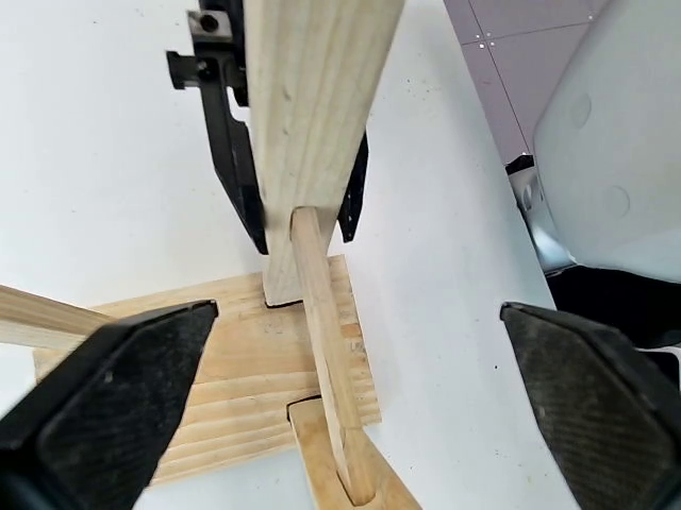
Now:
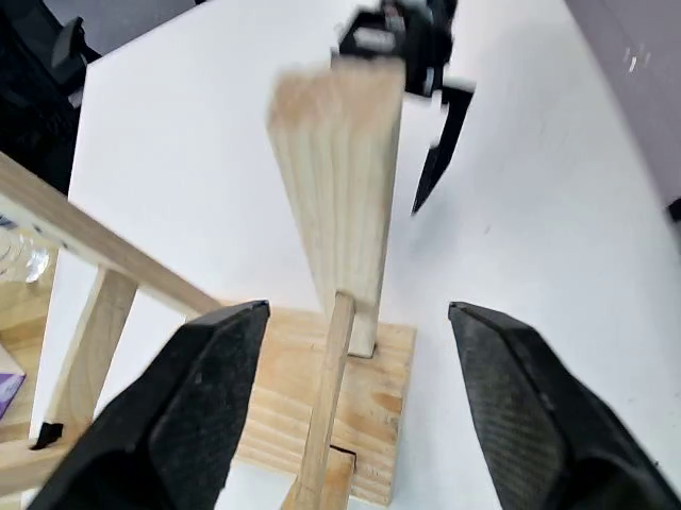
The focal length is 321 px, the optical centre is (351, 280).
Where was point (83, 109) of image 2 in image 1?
out of view
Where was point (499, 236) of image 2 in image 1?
[378, 162]
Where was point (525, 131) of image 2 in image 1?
[407, 52]
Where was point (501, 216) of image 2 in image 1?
[381, 141]
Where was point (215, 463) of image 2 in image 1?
on the gripper
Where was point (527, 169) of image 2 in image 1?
[406, 94]
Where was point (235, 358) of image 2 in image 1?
on the gripper
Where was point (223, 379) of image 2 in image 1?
on the gripper
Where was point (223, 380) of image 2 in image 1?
on the gripper
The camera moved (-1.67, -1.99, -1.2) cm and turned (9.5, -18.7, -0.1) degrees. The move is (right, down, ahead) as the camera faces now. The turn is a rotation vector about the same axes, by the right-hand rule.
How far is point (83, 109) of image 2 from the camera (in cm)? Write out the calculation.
In image 1: out of view, so can't triangulate
Depth ≈ 57.5 cm
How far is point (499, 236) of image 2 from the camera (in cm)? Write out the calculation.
In image 1: (378, 162)
Lens distortion: small
Without the rotation = (378, 162) rotated by (-9.5, 18.7, 0.1) degrees = (487, 213)
Shift in y = 213 - 236 = -23 px
Pixels from centre = 213 - 280 = -67 px
Depth = (focal length × move down - pixels from centre × move ahead) / shift = (321 × (-1.99) - (-67) × (-1.2)) / (-23) = (-638.79 - 80.4) / (-23) = -719.19 / (-23) = 31.3 cm
